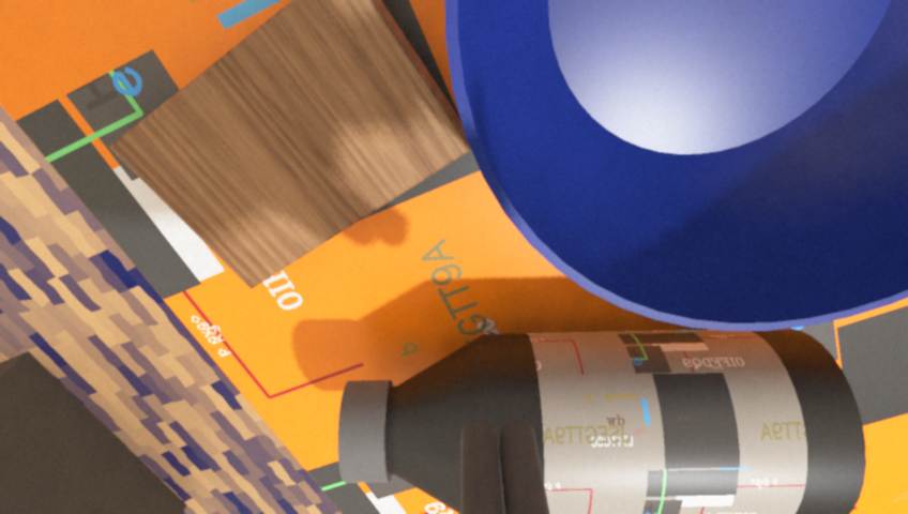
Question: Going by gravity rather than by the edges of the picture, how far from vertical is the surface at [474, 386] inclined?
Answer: 18°

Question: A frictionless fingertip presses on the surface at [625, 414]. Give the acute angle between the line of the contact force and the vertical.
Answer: 50°

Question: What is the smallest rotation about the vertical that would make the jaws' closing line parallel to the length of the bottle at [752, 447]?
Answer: 2°

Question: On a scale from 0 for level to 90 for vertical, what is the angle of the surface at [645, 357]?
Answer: 86°

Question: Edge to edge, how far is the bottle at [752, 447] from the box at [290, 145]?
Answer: 4 centimeters

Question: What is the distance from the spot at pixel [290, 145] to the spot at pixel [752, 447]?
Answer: 14 centimeters

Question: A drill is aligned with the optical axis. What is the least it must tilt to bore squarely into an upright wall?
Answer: 61°

